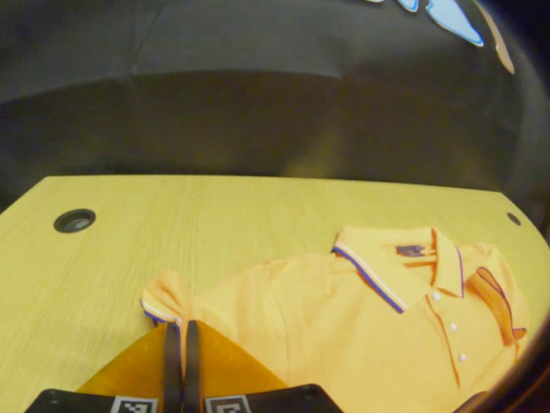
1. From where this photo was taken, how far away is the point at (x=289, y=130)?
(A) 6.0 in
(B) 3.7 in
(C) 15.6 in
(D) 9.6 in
(C) 15.6 in
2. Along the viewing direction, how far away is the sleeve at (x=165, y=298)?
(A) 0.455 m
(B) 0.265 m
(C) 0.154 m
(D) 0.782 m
(C) 0.154 m
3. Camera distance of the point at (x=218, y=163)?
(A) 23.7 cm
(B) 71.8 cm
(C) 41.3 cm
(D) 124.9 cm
(C) 41.3 cm
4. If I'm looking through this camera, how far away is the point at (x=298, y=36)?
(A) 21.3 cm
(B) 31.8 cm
(B) 31.8 cm
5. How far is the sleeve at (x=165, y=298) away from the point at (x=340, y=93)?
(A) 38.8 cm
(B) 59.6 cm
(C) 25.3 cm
(A) 38.8 cm
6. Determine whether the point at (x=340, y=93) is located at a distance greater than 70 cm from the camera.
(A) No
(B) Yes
(A) No
